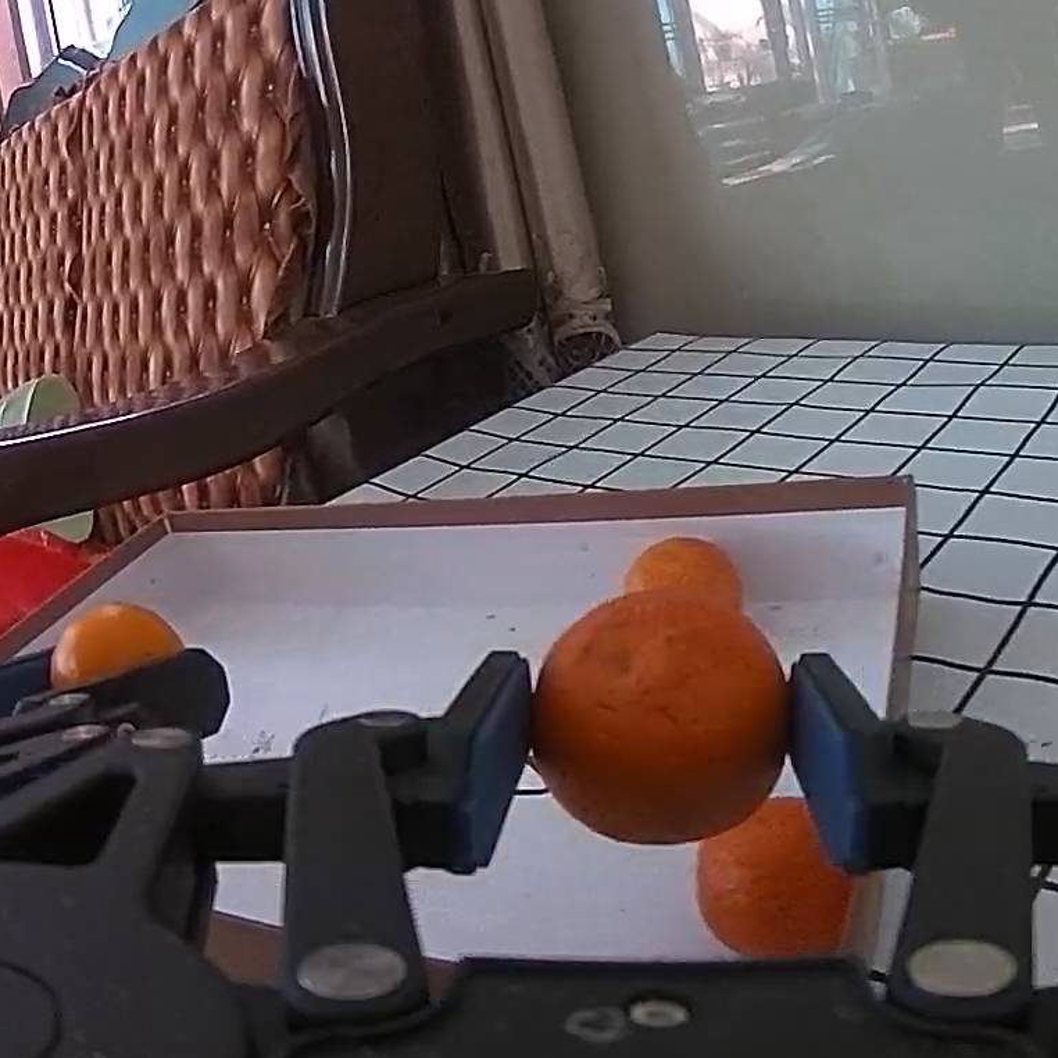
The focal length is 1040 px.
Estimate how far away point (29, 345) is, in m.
1.091
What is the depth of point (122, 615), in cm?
19.9
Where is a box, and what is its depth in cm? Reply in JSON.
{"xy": [365, 606], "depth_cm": 41.1}
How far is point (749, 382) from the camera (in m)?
0.613
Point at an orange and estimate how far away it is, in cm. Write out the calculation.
Pixel: (658, 700)
Edges: (660, 590), (660, 843)
Apparent span = 843 - 590 = 253 px
Real span ≈ 3.2 cm
Depth = focal length * real span / apparent span = 1040 * 3.2 / 253 = 13.2 cm
